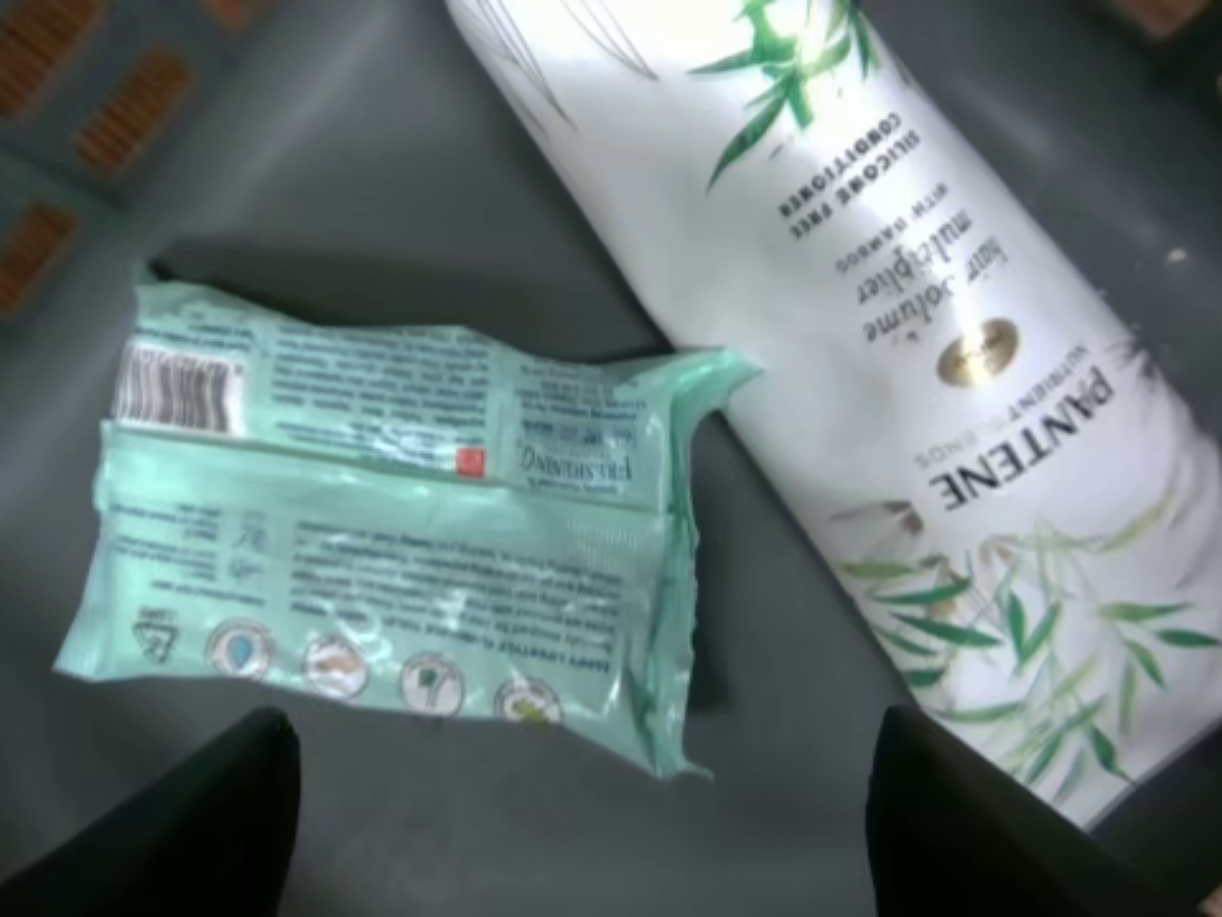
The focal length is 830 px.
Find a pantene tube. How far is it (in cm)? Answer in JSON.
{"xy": [1088, 587], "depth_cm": 12.7}
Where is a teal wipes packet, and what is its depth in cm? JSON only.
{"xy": [398, 543], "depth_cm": 14.8}
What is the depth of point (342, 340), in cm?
15.0
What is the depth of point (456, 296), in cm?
16.6
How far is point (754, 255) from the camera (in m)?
0.128
